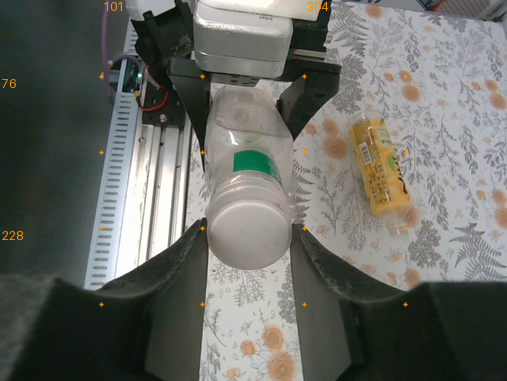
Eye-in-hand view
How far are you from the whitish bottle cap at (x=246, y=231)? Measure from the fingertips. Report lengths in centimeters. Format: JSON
{"result_cm": 1.0}
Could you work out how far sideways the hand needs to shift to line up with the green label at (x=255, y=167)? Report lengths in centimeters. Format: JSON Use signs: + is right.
{"right_cm": 0.2}
